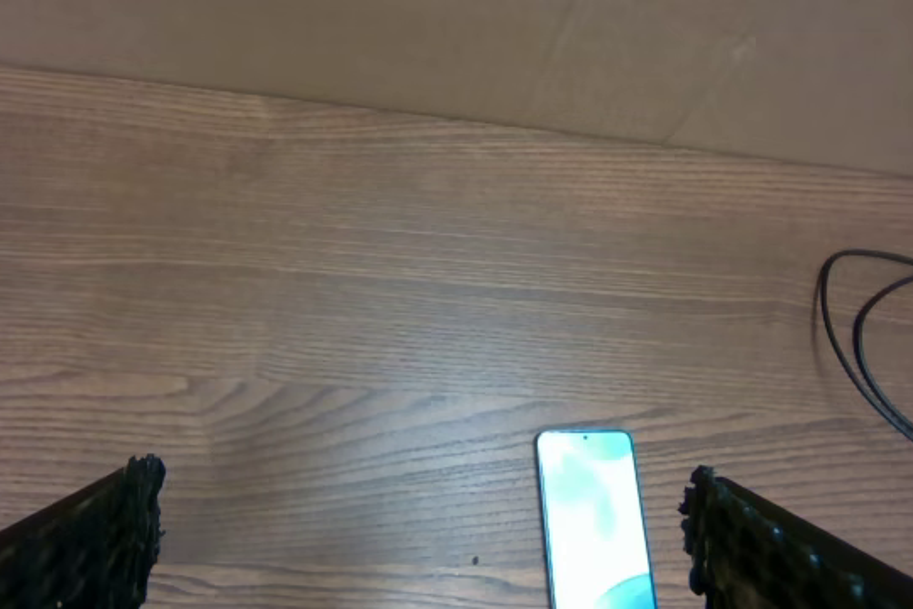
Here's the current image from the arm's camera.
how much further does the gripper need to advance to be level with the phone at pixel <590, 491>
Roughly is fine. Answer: 23 cm
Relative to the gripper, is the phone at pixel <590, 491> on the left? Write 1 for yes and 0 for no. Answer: 0
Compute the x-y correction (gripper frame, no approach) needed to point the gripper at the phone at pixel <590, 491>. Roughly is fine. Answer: right by 12 cm; down by 23 cm
